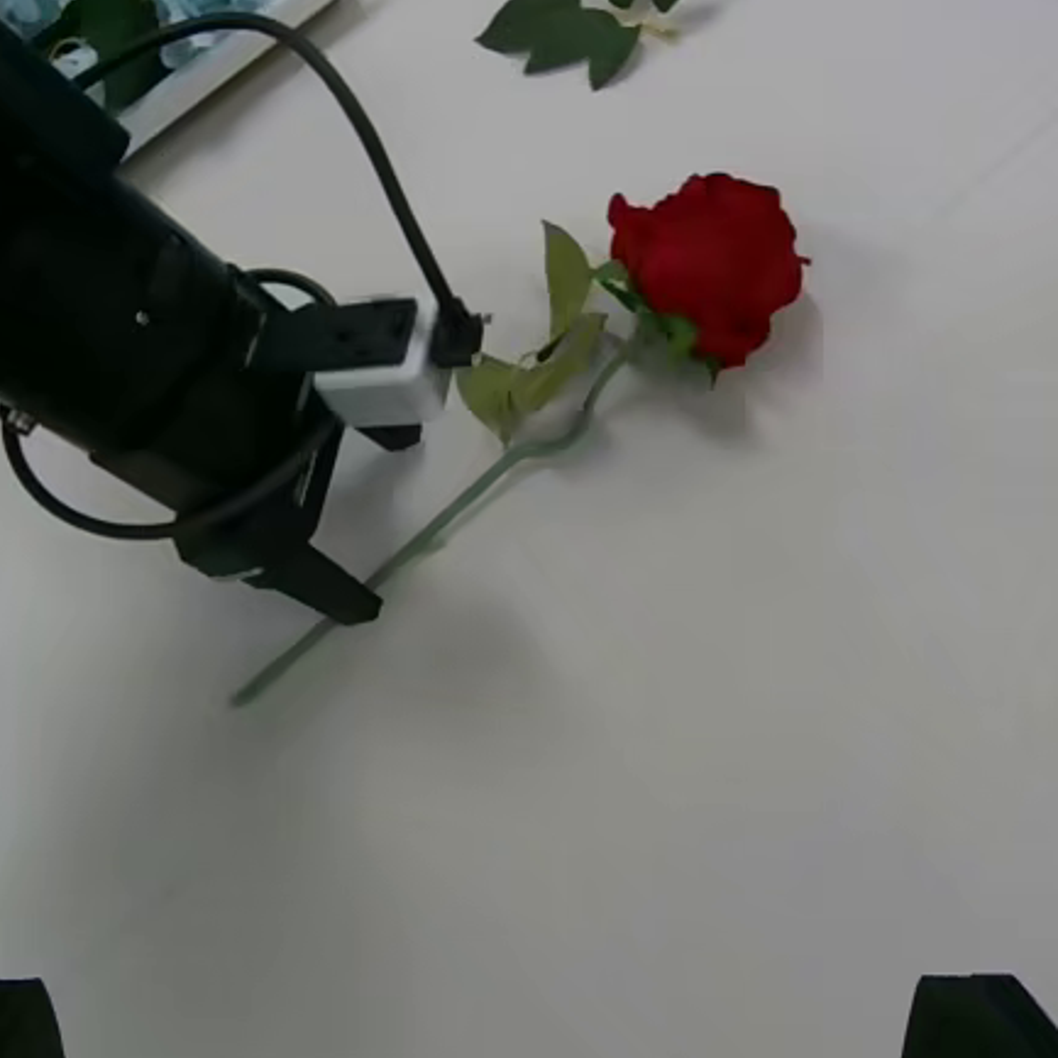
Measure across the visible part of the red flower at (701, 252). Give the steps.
Real span ≈ 6.9 cm
Edge pixels: (646, 328), (752, 184)
Span in pixels = √((752 − 646)² + (328 − 184)²) = 179 px
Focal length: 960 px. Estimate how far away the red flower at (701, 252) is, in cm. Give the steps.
Depth = focal length × real span ÷ span in pixels = 960 × 6.9 ÷ 179 = 37.0 cm
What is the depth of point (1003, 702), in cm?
31.1
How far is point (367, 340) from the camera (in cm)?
31.9
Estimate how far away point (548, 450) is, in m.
0.427
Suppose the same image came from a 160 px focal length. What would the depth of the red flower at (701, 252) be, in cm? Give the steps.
Depth = focal length × real span ÷ span in pixels = 160 × 6.9 ÷ 179 = 6.2 cm
